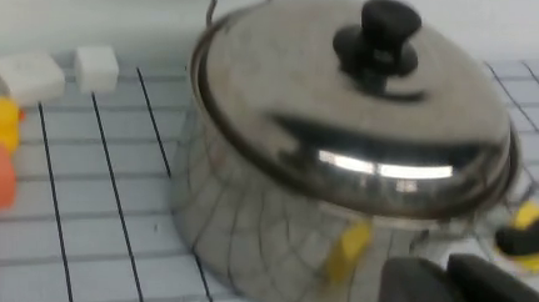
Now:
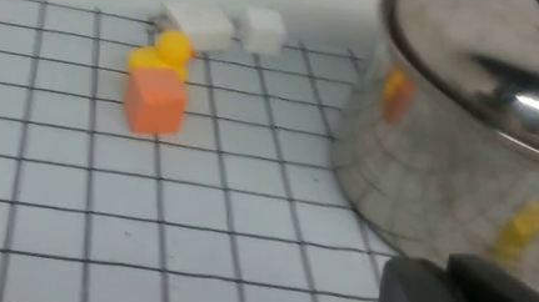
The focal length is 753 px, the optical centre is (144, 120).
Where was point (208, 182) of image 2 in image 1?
[46, 256]
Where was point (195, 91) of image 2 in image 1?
[30, 151]
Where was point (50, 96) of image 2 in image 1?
out of view
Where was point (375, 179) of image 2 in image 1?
[207, 227]
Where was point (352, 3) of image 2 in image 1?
[180, 23]
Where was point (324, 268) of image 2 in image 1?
out of view
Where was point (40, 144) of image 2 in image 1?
out of view
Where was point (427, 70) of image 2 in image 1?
[230, 130]
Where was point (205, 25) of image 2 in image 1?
[32, 77]
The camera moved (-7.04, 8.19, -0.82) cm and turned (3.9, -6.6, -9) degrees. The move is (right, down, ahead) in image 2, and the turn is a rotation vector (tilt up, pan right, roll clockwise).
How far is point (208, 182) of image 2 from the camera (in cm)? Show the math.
Match in image 1: (46, 256)
Lens distortion: small
Corrected for the turn = (46, 256) rotated by (-3.9, 6.6, 9) degrees = (108, 297)
Disparity in y = 297 − 182 = 115 px
Pixels from centre = 297 − 120 = 177 px
Depth = (focal length × move down − pixels from centre × move ahead) ÷ disparity = (753 × 8.19 − 177 × (-0.82)) ÷ 115 = (6167.07 − (-145.14)) ÷ 115 = 6312.21 ÷ 115 = 54.9 cm
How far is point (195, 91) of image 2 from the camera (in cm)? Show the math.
Match in image 1: (30, 151)
Lens distortion: small
Corrected for the turn = (30, 151) rotated by (-3.9, 6.6, 9) degrees = (110, 190)
Disparity in y = 190 − 91 = 99 px
Pixels from centre = 190 − 120 = 70 px
Depth = (focal length × move down − pixels from centre × move ahead) ÷ disparity = (753 × 8.19 − 70 × (-0.82)) ÷ 99 = (6167.07 − (-57.4)) ÷ 99 = 6224.47 ÷ 99 = 62.9 cm
